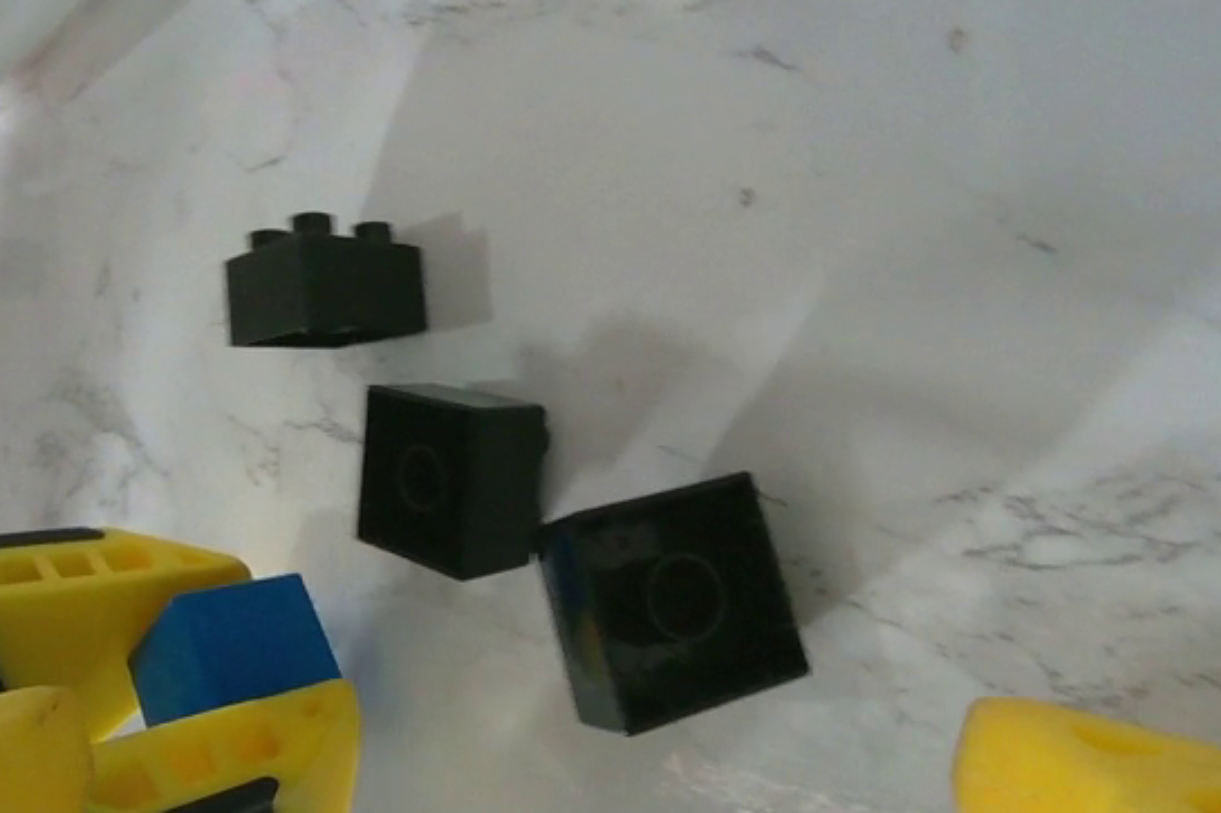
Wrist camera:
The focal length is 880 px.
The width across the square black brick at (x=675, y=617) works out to 0.03 m.
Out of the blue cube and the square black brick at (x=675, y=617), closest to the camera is the square black brick.
